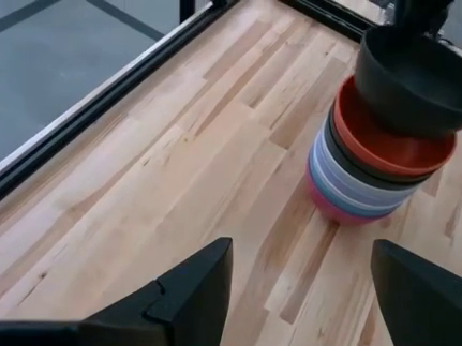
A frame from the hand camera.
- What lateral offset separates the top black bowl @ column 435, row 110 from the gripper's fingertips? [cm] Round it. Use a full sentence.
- Seen from the wrist camera, the top black bowl @ column 435, row 110 is offset from the fingertips by 14 cm right.
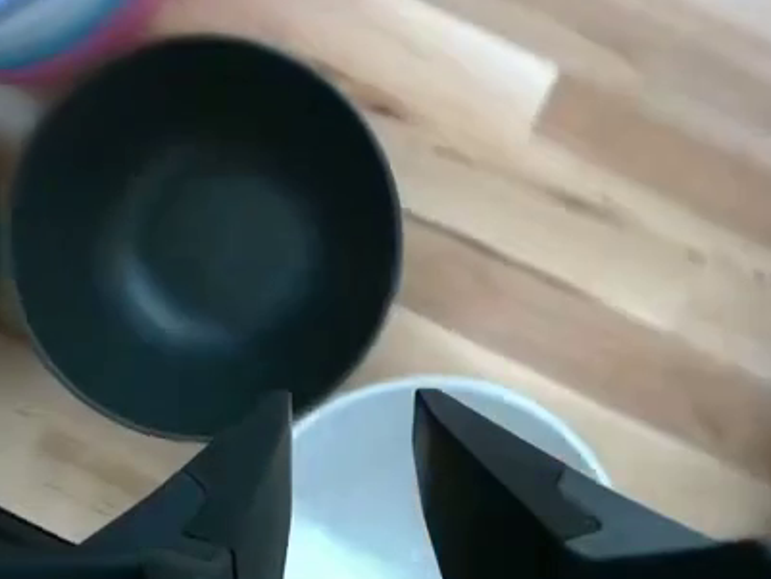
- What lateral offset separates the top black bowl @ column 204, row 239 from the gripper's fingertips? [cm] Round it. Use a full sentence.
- Seen from the wrist camera, the top black bowl @ column 204, row 239 is offset from the fingertips by 6 cm left.
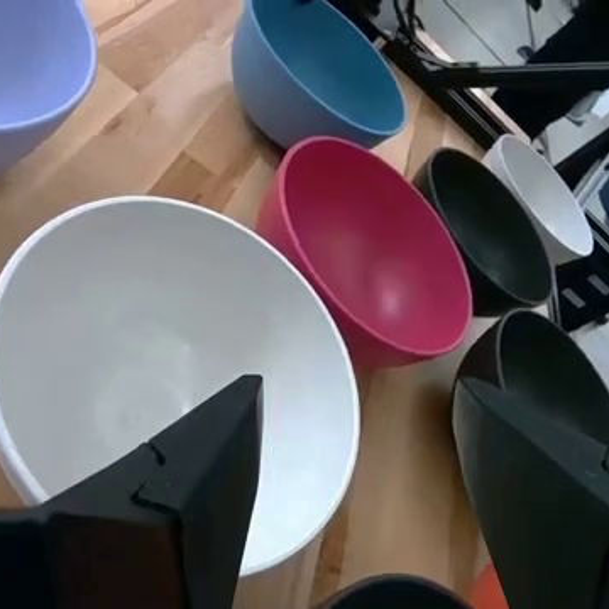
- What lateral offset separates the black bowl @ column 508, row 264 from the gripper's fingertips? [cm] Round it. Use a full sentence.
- Seen from the wrist camera, the black bowl @ column 508, row 264 is offset from the fingertips by 16 cm right.
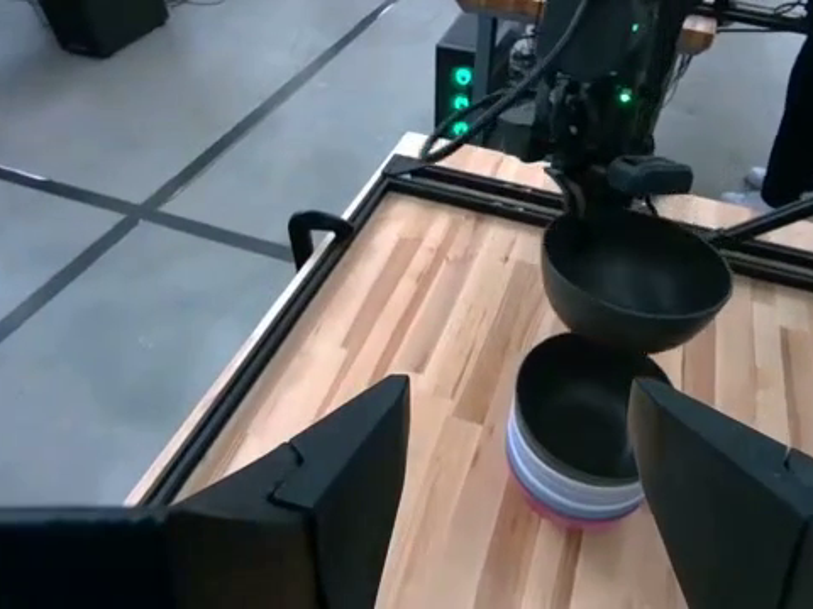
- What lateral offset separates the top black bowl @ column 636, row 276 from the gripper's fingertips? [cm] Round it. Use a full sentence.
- Seen from the wrist camera, the top black bowl @ column 636, row 276 is offset from the fingertips by 12 cm right.
